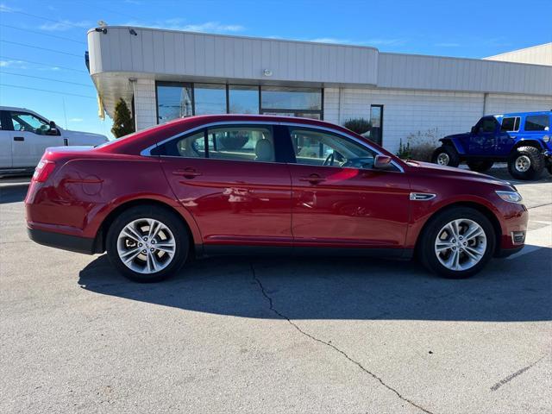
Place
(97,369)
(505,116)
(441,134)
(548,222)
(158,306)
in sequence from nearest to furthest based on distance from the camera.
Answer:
1. (97,369)
2. (158,306)
3. (548,222)
4. (505,116)
5. (441,134)

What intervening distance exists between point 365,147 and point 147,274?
2.55 metres

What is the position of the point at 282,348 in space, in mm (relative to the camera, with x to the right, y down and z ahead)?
(46, 1006, 2875)

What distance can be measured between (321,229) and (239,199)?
0.87m

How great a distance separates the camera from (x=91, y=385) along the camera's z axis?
2.40 metres

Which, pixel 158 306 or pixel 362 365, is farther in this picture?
pixel 158 306

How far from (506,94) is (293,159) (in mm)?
18611

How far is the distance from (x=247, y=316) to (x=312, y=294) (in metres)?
0.76

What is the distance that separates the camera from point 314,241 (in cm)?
405

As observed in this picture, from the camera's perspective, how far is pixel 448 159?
15.4 m

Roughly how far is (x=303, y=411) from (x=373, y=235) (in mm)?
2241

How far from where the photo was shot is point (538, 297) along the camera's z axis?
3.84 meters

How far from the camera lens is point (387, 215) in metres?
4.08

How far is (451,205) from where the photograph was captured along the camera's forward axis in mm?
4223

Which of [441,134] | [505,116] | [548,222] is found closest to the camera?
[548,222]

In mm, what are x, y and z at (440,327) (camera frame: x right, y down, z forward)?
(1313, 961, 3221)

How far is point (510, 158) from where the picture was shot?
13.5 meters

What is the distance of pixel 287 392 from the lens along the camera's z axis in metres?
2.37

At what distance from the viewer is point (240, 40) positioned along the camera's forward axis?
43.2ft

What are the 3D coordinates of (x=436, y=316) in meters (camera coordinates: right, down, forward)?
(1.36, 0.93, 3.42)

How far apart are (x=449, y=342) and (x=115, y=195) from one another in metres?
3.14

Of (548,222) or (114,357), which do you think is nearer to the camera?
(114,357)
